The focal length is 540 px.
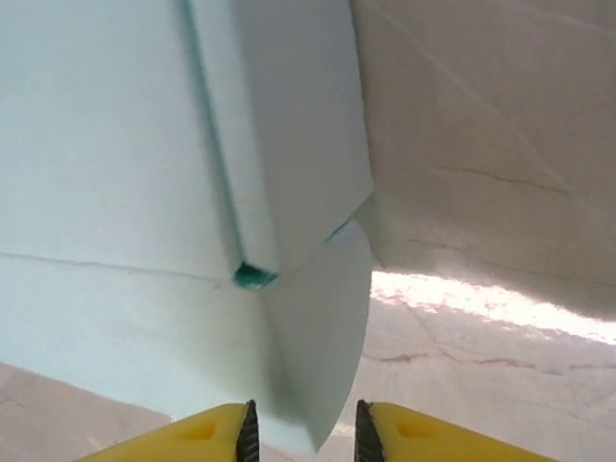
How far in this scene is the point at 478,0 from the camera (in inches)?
3.61

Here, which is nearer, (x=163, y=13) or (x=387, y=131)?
(x=163, y=13)

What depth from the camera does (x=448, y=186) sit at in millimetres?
107

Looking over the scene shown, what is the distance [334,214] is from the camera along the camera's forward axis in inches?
3.72

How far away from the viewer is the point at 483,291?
11.2 cm

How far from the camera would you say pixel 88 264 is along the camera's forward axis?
101 mm

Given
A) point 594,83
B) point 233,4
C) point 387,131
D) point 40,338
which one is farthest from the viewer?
point 40,338

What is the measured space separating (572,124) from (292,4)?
2.02 inches

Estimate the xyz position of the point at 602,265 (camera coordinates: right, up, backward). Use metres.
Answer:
(0.053, -0.006, -0.099)

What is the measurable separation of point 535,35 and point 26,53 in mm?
82

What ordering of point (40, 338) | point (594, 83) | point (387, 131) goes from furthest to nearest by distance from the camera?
point (40, 338) > point (387, 131) > point (594, 83)

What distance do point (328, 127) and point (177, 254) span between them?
0.03 meters

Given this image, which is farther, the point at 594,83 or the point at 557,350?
the point at 557,350

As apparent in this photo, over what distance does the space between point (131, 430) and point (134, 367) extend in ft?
0.35

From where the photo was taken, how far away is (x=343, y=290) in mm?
104

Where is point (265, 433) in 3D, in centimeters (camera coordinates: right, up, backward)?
(-0.8, -3.7, -10.0)

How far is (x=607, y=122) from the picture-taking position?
9.0cm

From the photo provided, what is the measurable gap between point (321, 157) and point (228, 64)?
25 mm

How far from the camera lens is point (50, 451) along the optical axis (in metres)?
0.25

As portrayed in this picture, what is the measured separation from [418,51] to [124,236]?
0.204 feet

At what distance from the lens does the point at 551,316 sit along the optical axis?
0.11 metres

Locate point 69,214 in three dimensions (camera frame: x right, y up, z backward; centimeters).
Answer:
(-4.3, 0.3, -9.7)

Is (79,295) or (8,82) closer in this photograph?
(8,82)
